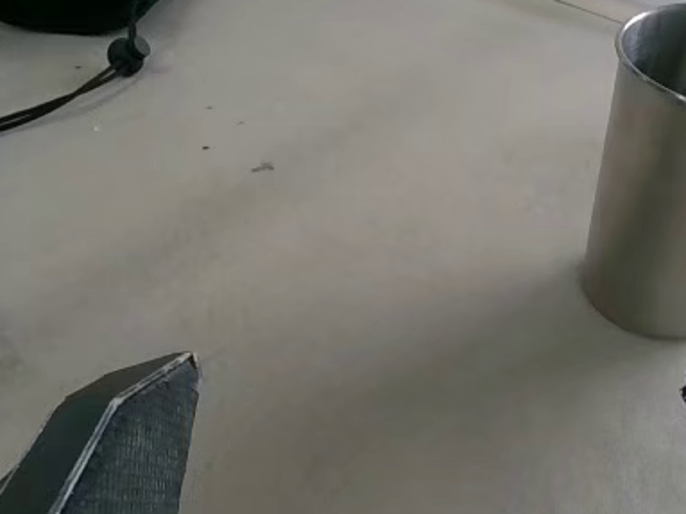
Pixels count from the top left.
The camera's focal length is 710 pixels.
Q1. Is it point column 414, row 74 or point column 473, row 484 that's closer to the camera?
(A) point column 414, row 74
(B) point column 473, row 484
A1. B

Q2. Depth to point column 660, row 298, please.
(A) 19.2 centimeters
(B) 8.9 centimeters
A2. A

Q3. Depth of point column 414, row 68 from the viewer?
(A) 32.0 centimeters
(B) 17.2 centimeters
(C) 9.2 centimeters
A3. A

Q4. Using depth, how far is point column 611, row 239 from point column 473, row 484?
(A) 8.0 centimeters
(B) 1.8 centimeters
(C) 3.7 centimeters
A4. A

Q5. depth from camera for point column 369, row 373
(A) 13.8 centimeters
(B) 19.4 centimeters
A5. B

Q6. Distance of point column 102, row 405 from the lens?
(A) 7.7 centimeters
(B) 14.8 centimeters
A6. A

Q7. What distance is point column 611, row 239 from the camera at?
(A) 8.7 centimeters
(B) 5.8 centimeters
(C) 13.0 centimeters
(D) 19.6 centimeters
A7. D

